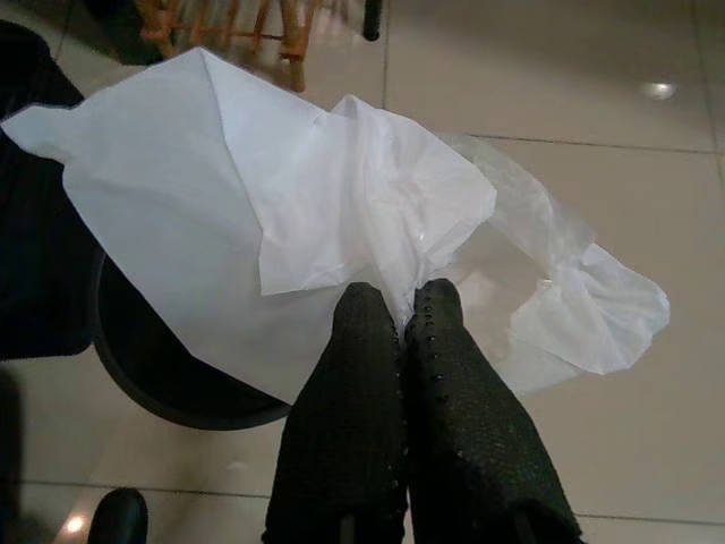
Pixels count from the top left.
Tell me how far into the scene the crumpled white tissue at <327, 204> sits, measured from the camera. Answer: 11.1 centimetres
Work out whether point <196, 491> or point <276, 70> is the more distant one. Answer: Point <276, 70>
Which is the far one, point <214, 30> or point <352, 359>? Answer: Point <214, 30>
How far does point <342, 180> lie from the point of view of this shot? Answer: 11.2 centimetres
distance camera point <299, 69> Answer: 65.7 centimetres
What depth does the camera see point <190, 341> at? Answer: 12.6 centimetres
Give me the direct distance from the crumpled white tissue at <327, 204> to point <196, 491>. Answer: 56.4 centimetres
